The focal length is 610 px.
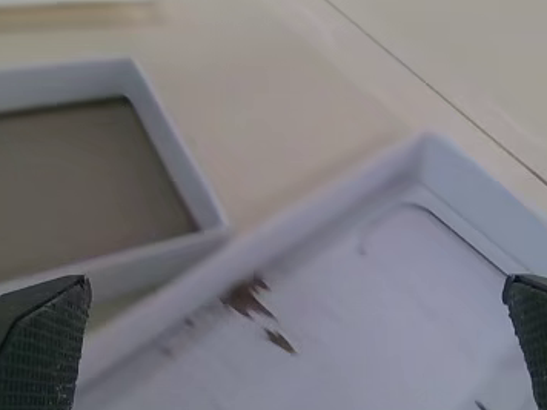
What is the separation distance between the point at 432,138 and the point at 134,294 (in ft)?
0.468

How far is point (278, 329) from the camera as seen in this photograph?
7.70 inches

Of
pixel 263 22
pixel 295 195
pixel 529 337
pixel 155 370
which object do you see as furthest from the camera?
pixel 263 22

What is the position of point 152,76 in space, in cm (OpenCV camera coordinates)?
(-5.3, -5.6, 26.8)

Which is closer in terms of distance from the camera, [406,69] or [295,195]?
[295,195]

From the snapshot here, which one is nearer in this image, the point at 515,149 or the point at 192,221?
the point at 192,221

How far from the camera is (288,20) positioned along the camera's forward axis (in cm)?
32.8

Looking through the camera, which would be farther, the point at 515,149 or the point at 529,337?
the point at 515,149

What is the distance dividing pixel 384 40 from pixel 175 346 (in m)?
0.223

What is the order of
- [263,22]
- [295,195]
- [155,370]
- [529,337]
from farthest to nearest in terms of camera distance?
[263,22] > [295,195] > [155,370] > [529,337]

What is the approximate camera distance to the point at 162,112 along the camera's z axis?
0.232 m

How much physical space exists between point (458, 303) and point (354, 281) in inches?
1.58

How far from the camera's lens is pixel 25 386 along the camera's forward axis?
2.83 inches

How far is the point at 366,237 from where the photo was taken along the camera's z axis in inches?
9.26

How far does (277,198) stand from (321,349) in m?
0.067

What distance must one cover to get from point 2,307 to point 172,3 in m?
0.262

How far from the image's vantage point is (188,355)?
0.181 meters

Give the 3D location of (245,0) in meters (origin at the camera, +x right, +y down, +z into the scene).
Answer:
(-0.015, -0.108, 0.330)

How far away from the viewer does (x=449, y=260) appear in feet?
0.778

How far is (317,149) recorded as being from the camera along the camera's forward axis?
0.862 ft

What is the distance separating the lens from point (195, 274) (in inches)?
7.30

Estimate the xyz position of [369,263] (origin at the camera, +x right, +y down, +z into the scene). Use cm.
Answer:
(3.5, 2.2, 22.6)
